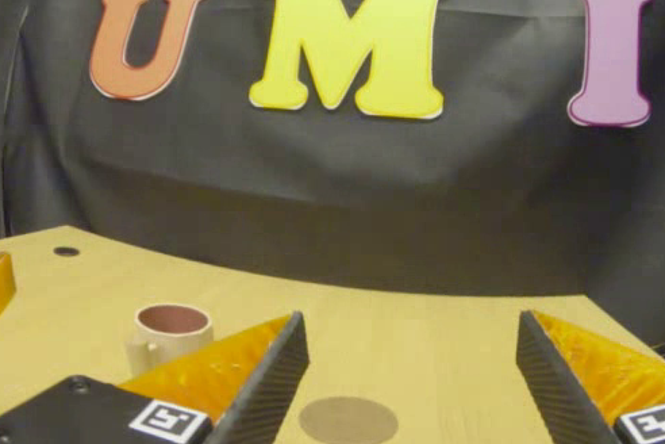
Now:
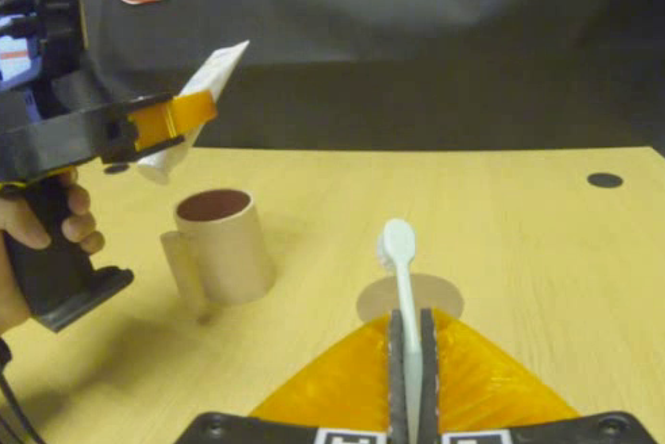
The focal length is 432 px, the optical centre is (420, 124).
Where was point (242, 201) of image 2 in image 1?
[201, 320]
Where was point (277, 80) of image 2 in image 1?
[237, 206]
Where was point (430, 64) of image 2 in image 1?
[382, 211]
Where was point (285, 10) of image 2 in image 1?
[253, 140]
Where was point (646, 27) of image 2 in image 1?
[589, 188]
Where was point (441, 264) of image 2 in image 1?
[380, 392]
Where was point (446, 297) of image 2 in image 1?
[382, 420]
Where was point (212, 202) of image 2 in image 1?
[173, 316]
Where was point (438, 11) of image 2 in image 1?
[396, 163]
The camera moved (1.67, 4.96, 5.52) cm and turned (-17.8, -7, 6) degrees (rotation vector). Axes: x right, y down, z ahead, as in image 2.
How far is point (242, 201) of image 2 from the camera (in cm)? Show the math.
In image 1: (201, 320)
Lens distortion: too large to triangulate
Estimated depth ≈ 35.9 cm
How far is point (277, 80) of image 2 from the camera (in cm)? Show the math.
In image 1: (237, 206)
Lens distortion: too large to triangulate
Estimated depth ≈ 75.4 cm
